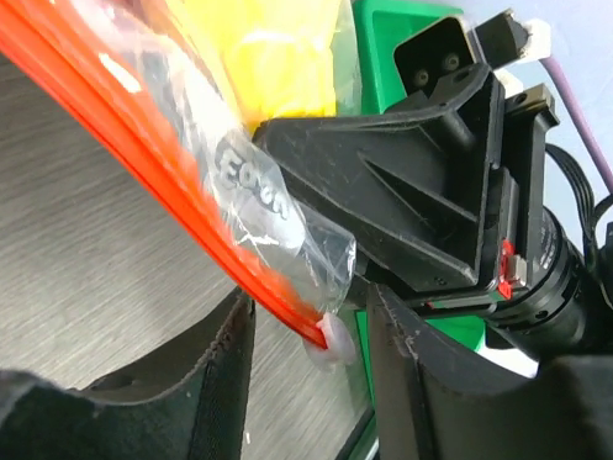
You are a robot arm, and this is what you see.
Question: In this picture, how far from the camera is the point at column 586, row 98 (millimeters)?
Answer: 485 millimeters.

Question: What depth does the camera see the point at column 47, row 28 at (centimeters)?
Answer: 7.8 centimeters.

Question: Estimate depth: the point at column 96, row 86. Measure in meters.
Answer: 0.083 meters.

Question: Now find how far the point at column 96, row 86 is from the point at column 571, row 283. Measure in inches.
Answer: 7.8 inches.

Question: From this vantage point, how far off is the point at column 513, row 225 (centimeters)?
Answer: 16.5 centimeters.

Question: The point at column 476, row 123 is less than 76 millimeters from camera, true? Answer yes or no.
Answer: No.

